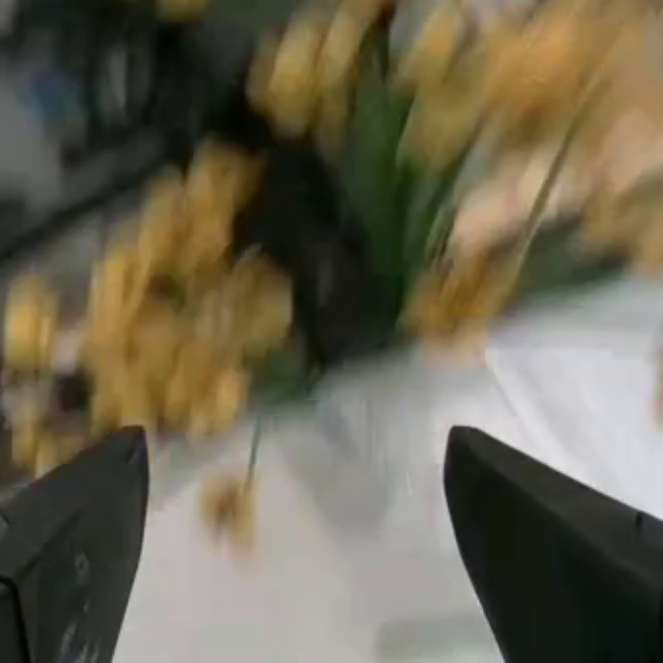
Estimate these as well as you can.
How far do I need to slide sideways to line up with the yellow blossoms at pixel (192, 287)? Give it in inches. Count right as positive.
-1.2
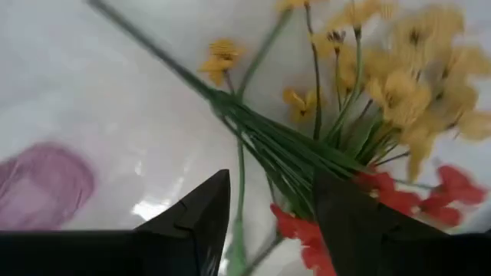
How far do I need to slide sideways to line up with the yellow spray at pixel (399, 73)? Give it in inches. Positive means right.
3.4
